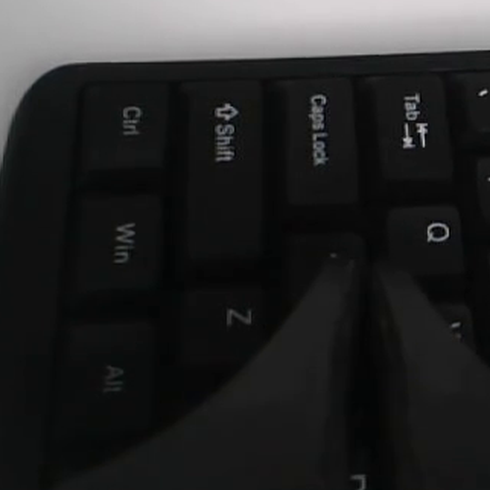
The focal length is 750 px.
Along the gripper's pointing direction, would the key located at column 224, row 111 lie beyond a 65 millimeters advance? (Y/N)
N

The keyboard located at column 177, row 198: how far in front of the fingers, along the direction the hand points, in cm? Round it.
3 centimeters

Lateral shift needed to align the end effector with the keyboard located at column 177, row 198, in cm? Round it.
Left: 4 centimeters

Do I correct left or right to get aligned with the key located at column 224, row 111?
Left

